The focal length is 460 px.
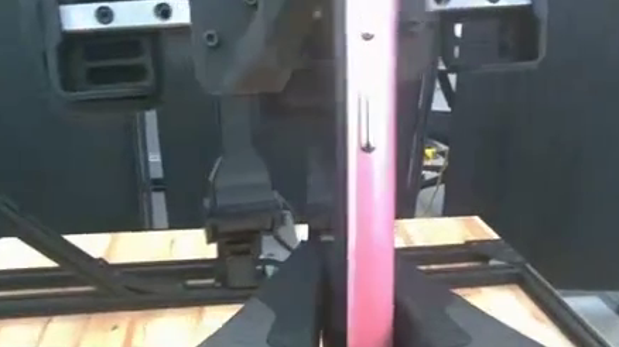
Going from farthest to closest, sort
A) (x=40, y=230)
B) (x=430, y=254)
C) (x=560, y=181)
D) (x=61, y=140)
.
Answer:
(x=560, y=181), (x=61, y=140), (x=430, y=254), (x=40, y=230)

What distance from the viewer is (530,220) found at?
1.56 meters

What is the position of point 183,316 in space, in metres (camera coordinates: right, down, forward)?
(-0.145, 0.164, 0.513)

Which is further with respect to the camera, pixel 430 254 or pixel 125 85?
pixel 430 254

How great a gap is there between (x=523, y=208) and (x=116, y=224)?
1.28 metres

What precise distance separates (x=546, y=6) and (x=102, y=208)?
1.23 metres

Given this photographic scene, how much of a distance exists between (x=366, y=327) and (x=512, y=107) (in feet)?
4.90

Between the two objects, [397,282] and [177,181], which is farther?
[177,181]

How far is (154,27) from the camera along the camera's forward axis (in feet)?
0.54

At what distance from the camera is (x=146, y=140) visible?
47.36 inches

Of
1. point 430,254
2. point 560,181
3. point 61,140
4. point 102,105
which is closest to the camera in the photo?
point 102,105

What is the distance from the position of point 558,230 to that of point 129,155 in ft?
4.60

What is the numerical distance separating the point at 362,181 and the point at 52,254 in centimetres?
50.0

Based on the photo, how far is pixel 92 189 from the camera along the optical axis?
119.1 centimetres

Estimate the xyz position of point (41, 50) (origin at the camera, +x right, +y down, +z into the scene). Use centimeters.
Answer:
(-9.2, -4.3, 15.3)

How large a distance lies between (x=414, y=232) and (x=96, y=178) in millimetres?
874

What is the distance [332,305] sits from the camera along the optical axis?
0.08 meters

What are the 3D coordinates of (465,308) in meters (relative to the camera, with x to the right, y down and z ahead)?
(0.024, 0.021, 0.070)

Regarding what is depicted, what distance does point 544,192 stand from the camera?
1526 millimetres

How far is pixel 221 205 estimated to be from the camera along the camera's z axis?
492mm

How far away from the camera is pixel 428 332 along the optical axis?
6.3 cm

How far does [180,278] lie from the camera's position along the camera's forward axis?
0.55 metres

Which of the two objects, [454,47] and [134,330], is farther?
[134,330]
